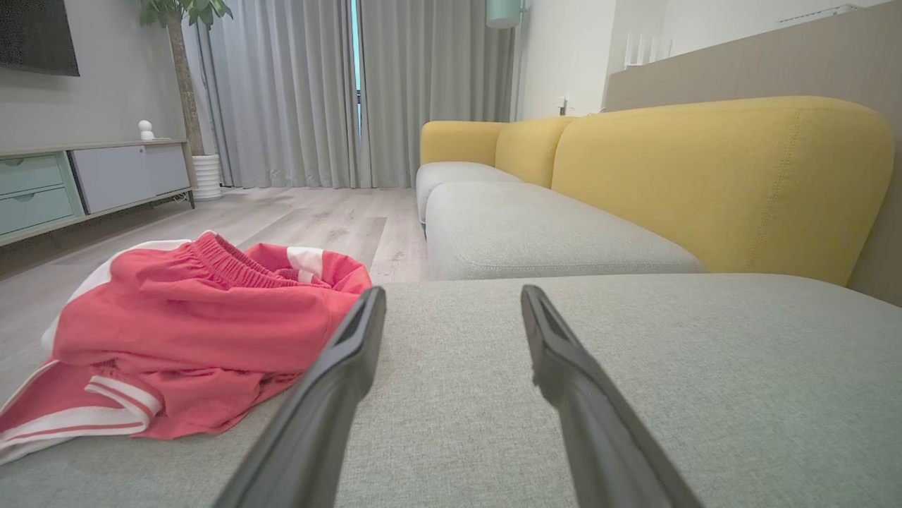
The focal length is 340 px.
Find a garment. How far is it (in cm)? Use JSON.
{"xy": [175, 331], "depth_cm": 21.6}
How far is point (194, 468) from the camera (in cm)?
20.3
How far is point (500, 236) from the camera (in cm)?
76.2
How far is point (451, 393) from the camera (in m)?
0.26
